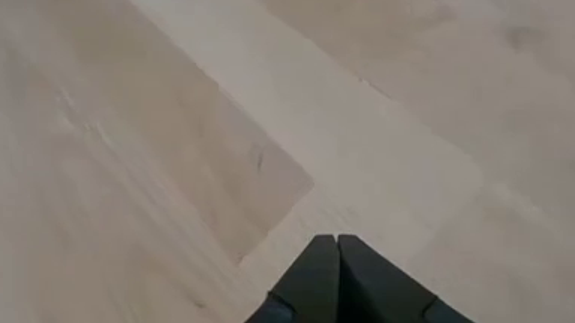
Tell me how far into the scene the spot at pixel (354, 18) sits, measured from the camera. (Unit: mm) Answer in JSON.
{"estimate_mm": 231}
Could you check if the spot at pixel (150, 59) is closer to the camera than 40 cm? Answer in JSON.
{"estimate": true}
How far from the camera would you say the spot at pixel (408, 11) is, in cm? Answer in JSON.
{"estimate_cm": 22.1}
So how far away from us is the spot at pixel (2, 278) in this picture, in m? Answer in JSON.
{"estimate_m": 0.253}
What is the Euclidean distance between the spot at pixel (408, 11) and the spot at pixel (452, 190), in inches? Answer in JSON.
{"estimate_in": 3.5}
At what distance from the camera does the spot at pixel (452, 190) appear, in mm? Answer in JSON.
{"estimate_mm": 182}
